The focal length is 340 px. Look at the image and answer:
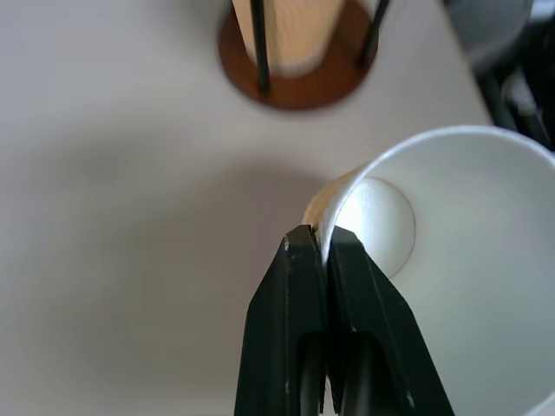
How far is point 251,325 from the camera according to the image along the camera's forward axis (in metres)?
0.06

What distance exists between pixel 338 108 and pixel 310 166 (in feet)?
0.14

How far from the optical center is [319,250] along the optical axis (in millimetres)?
76

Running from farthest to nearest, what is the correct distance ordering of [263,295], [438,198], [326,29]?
[326,29] > [438,198] > [263,295]

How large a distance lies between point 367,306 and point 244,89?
18.2 cm

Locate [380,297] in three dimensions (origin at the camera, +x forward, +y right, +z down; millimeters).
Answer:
(65, 19, 17)

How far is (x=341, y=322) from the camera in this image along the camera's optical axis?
0.06 meters

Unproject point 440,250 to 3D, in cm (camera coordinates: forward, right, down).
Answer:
(14.0, 6.7, 1.7)

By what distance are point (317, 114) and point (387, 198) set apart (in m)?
0.09

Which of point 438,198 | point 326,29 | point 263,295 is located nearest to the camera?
point 263,295

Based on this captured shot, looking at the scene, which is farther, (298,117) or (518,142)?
(298,117)

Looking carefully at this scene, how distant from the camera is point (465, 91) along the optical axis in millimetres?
226

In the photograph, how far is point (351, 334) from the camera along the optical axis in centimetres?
5.9

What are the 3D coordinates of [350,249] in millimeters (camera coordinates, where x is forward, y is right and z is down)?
(75, 16, 9)

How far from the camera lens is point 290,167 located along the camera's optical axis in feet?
0.70

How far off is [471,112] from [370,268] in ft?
0.67

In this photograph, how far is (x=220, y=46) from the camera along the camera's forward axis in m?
0.22

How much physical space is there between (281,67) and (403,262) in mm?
131

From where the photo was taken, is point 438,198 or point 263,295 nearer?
point 263,295

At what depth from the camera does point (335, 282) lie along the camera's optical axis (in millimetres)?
68

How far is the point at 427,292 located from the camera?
142 mm

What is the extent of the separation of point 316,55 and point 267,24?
0.05 m

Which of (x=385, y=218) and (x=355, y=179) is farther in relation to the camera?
(x=385, y=218)
